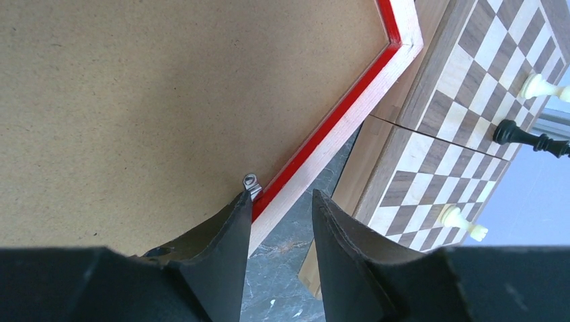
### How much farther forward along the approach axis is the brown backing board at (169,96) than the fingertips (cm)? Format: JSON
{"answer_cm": 0.8}

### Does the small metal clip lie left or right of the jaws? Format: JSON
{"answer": "left"}

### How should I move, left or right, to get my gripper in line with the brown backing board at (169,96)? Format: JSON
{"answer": "left"}

